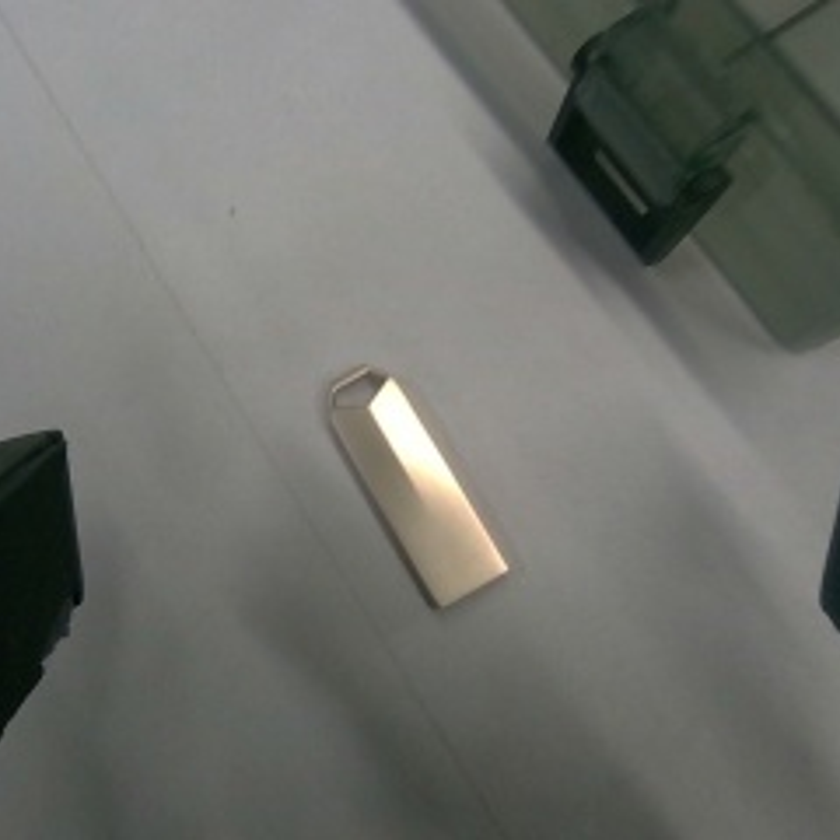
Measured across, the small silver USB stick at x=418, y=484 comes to 1.3 cm.
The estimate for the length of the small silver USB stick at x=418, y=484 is 3.9 cm.
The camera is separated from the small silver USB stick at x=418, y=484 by 11.9 cm.
